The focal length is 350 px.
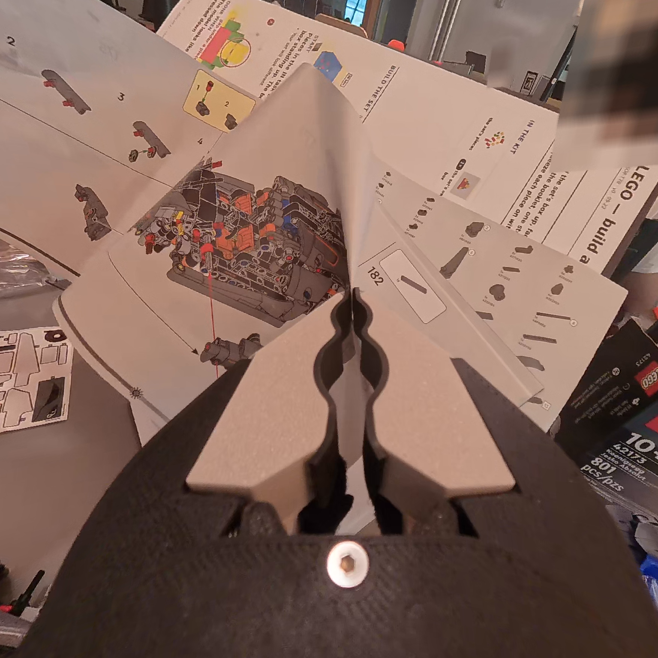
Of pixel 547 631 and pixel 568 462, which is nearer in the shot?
pixel 547 631

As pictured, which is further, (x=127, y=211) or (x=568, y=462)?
(x=127, y=211)

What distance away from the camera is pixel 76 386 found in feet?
1.377

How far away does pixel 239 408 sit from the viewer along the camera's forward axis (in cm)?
8.1

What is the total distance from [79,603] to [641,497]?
0.383m

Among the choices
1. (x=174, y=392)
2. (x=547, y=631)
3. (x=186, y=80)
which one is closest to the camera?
(x=547, y=631)

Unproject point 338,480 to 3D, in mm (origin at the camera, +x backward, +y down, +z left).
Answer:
(-205, 89, -7)

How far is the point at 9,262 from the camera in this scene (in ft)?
1.599

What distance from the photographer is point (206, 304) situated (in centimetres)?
18.8

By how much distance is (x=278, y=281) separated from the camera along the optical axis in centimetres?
18.3

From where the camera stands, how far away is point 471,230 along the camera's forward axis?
0.231 metres

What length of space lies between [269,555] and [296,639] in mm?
11

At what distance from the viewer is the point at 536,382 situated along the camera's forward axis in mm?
207

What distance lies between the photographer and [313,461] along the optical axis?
0.069 metres

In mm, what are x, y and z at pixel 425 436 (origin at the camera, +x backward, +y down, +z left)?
(-72, 23, -21)

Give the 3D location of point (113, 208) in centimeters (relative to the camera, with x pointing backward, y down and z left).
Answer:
(-28.0, -9.4, 16.5)

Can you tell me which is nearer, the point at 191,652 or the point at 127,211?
the point at 191,652

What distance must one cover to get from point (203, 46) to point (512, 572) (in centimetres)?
42.3

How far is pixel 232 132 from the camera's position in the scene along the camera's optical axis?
0.206m

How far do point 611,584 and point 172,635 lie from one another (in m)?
0.061

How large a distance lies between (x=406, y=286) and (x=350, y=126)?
10.5 centimetres

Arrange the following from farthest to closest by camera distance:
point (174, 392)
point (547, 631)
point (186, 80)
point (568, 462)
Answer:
point (186, 80)
point (174, 392)
point (568, 462)
point (547, 631)

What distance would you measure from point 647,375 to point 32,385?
0.593 m
